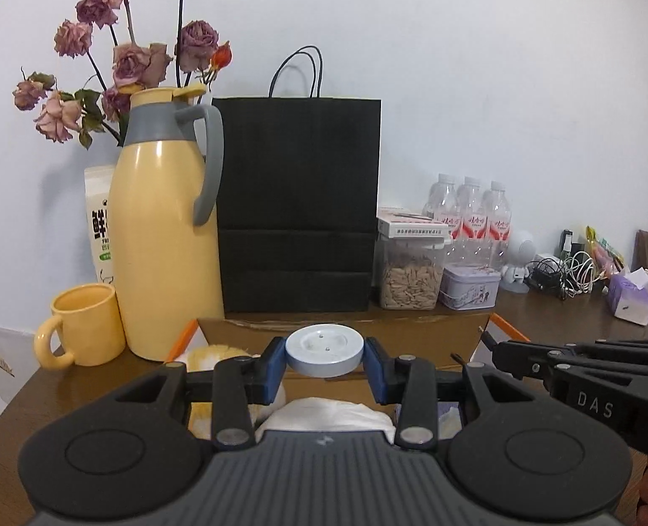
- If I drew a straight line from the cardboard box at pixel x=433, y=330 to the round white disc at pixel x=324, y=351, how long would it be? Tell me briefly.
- About 0.226 meters.
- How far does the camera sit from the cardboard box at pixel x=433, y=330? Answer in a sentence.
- The cardboard box at pixel x=433, y=330 sits about 0.321 meters away.
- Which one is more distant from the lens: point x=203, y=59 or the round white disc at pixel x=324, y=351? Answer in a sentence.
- I'd go with point x=203, y=59.
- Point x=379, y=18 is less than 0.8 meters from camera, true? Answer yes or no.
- Yes
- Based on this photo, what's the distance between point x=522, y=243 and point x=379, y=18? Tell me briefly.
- Around 0.544 meters.
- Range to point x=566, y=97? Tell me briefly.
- Estimated at 0.544 meters.
